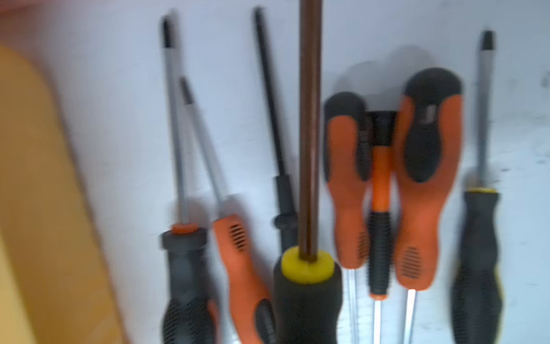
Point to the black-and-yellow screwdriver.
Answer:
[307, 330]

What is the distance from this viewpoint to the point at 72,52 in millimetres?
185

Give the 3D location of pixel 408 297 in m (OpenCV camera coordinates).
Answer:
(0.078, 0.068, 0.174)

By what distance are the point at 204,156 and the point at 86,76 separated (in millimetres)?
76

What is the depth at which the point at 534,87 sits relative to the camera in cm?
15.7

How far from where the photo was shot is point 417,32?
16.2 centimetres

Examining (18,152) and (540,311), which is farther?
(540,311)

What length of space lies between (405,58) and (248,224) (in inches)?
4.66

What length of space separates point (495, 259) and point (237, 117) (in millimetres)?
149

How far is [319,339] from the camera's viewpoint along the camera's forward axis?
0.229ft

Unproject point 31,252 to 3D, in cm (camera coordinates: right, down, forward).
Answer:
(-9.7, 3.1, 13.4)

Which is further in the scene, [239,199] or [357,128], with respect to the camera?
[239,199]

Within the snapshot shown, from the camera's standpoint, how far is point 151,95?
0.182 m

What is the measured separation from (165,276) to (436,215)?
0.154m

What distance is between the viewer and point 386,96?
0.167 meters

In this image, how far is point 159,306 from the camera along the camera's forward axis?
192 millimetres

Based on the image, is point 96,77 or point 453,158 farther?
point 96,77

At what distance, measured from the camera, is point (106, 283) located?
189mm
